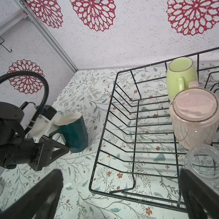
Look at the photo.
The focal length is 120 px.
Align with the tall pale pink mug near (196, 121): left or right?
right

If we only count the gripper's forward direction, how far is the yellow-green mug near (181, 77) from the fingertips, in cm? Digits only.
23.0

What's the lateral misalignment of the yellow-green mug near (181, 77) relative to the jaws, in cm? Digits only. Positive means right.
14.9

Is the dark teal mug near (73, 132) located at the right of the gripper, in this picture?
no

